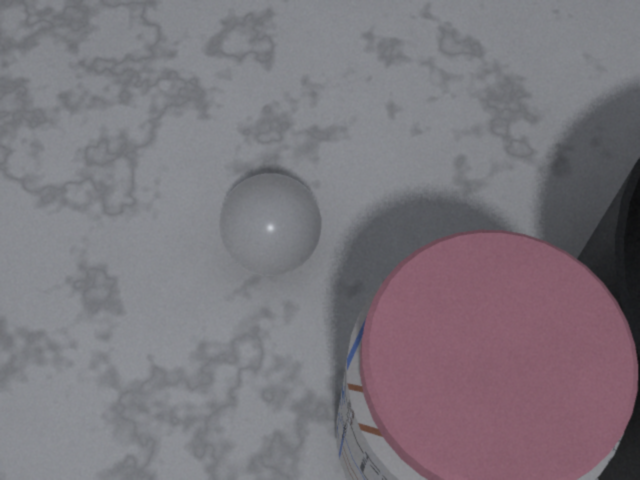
<question>Let me know the depth of the jar at x=486, y=366.
A) 56.0 cm
B) 27.0 cm
C) 13.0 cm</question>
<answer>B) 27.0 cm</answer>
<question>quick check: pixel x=188, y=367 or pixel x=532, y=251 closer to cam?
A) pixel x=532, y=251
B) pixel x=188, y=367</question>
<answer>A) pixel x=532, y=251</answer>
<question>distance from camera to pixel x=455, y=100?
A) 44.0 cm
B) 28.4 cm</question>
<answer>A) 44.0 cm</answer>
<question>For pixel x=469, y=309 and pixel x=367, y=284, which is farther from the camera?
A) pixel x=367, y=284
B) pixel x=469, y=309</question>
<answer>A) pixel x=367, y=284</answer>
<question>Give the depth of pixel x=517, y=142 relative to the camera.
A) 26.0 cm
B) 43.1 cm</question>
<answer>B) 43.1 cm</answer>
<question>what is distance of pixel x=497, y=216 to the camera
A) 24.8 cm
B) 115.6 cm
C) 69.2 cm
D) 41.5 cm</question>
<answer>D) 41.5 cm</answer>
